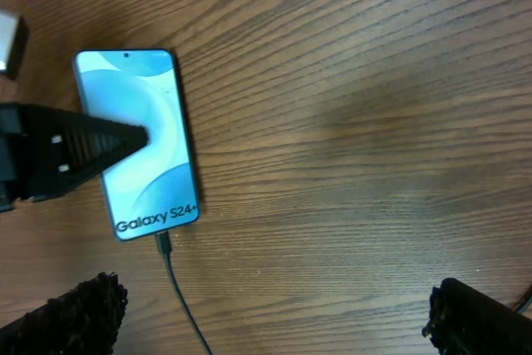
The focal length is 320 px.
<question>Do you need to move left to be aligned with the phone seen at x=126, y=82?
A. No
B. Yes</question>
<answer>B. Yes</answer>
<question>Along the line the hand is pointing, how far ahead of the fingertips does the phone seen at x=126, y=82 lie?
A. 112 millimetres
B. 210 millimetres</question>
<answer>B. 210 millimetres</answer>
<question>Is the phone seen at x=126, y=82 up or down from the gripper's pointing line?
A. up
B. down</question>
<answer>A. up</answer>
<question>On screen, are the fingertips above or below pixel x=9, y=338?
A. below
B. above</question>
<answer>B. above</answer>
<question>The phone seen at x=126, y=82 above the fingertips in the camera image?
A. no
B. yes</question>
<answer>B. yes</answer>
